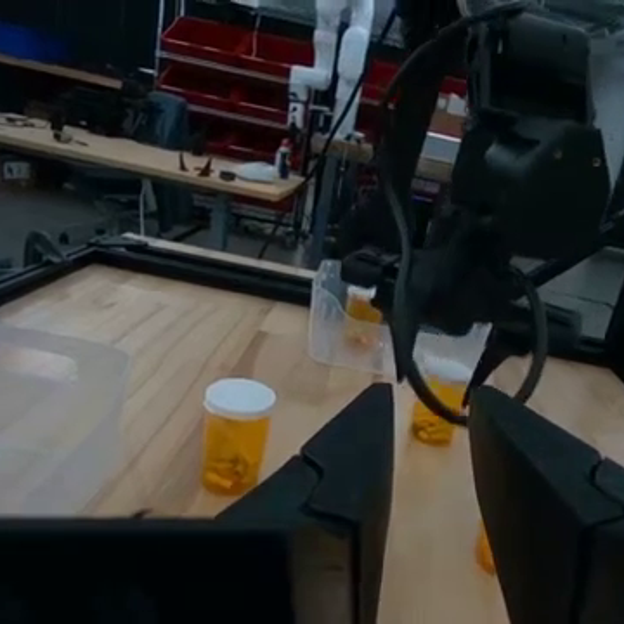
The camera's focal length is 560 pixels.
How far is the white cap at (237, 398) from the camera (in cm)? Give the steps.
Physical size: about 4.4 cm
Edges: (205, 398), (274, 398)
Size in pixels = 274 - 205 = 69 px
Distance = focal length * physical size / size in pixels = 560 * 4.4 / 69 = 35.7 cm
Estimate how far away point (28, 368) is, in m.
0.355
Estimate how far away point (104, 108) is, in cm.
249.1
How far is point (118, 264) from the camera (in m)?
0.737
